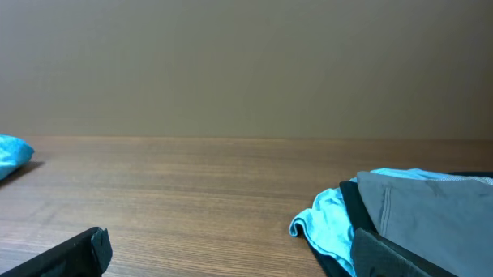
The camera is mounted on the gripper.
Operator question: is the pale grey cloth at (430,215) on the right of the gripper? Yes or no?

yes

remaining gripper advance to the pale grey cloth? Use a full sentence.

Looking down the gripper's axis, the fingertips are behind the pale grey cloth by 188 millimetres.

